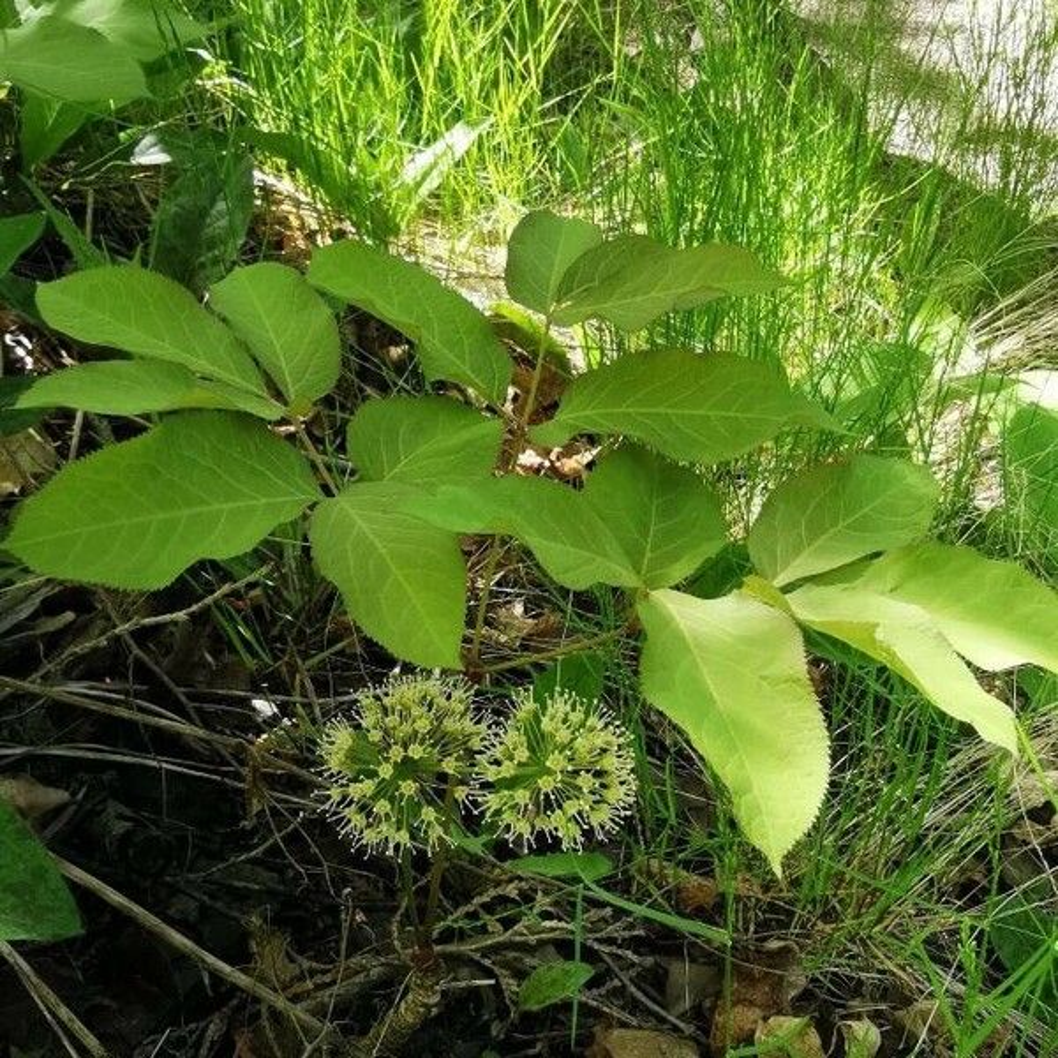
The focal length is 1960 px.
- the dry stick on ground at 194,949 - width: 0.003 metres.
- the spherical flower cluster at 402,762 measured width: 0.043 metres.
